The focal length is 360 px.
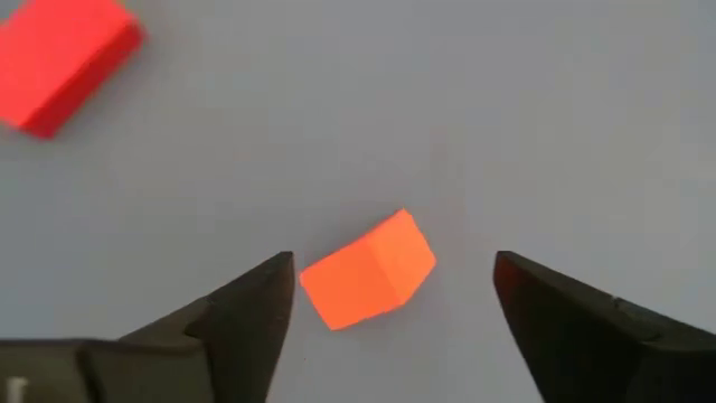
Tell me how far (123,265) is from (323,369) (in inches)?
3.92

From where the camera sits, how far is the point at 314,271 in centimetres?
15.0

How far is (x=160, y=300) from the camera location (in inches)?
6.17

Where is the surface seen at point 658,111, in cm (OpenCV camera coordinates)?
(17.3, -5.3, 20.7)

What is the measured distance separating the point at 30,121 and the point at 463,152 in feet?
0.62

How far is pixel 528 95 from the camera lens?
19.4cm

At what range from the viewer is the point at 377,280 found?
0.452 feet

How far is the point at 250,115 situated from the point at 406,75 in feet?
0.26

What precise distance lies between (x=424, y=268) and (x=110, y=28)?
6.46 inches

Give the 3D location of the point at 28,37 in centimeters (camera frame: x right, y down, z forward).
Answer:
(-12.9, -6.5, 14.1)

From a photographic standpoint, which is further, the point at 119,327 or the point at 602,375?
the point at 119,327

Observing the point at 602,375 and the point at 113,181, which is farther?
the point at 113,181

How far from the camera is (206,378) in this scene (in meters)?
0.06

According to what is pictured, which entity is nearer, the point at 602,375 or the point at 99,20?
the point at 602,375

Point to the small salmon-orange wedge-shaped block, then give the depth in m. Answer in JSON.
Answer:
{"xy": [368, 272], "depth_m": 0.139}

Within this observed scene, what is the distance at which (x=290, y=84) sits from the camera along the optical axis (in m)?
0.17

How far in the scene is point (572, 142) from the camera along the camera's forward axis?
196 mm

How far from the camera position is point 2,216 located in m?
0.15
